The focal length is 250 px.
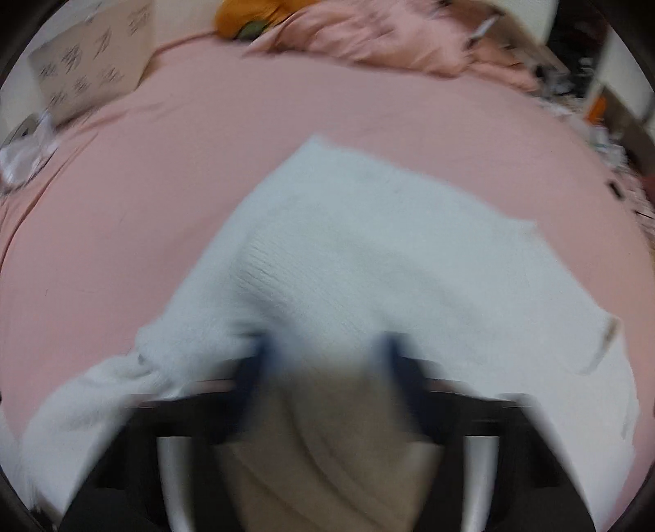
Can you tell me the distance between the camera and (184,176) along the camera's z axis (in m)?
0.169

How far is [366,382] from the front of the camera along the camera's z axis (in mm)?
100

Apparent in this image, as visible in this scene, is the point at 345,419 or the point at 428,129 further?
the point at 428,129

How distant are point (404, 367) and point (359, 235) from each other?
7.2 cm

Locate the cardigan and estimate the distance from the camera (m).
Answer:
[389, 254], 0.130 m

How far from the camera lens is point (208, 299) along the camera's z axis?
0.109 meters

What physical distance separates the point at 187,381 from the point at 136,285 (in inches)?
2.97

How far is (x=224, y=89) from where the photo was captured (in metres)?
0.261

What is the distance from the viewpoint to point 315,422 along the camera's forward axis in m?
0.091

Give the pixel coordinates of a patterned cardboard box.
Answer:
(90,61)

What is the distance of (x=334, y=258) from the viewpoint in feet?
0.405

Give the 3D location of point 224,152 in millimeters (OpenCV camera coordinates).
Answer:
(-86, -104, 184)

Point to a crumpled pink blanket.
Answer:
[368, 37]

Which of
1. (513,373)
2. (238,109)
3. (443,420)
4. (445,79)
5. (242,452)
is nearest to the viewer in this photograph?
(443,420)

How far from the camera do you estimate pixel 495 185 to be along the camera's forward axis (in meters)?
0.195

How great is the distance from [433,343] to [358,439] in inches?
2.23

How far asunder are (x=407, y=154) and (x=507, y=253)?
0.121 m

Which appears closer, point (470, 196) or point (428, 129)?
point (470, 196)

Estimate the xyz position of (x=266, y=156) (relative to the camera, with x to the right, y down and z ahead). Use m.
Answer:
(-0.047, -0.095, 0.183)

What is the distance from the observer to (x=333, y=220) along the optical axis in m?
0.134
